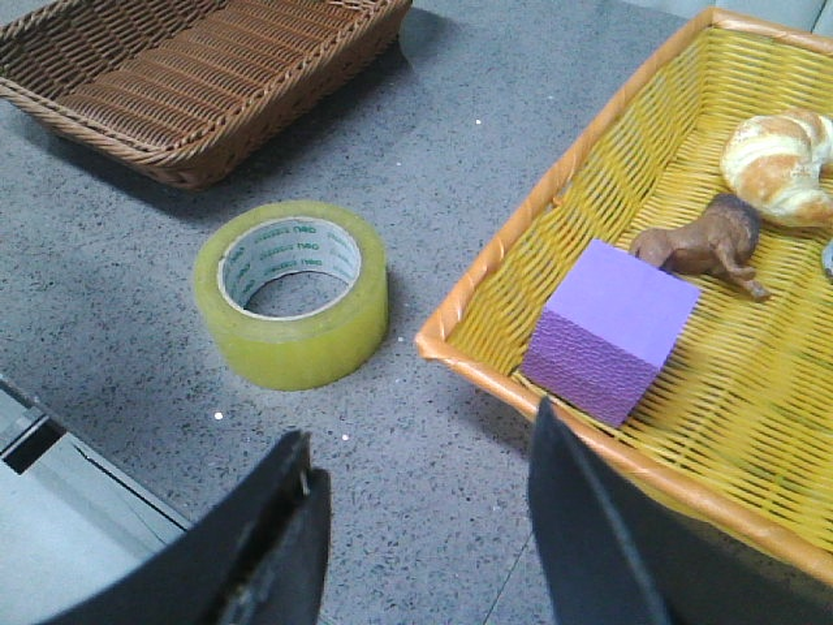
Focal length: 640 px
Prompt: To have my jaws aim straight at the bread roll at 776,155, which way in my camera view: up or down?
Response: up

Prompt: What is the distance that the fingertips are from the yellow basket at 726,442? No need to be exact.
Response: 277 millimeters

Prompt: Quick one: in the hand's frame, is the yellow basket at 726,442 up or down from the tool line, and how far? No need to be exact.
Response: 118 millimeters down

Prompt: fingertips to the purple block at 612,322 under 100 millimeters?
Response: no

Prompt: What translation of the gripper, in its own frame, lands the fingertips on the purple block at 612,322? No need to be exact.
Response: 91 millimeters right, 48 millimeters down, 185 millimeters forward

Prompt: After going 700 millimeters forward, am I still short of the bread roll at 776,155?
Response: no

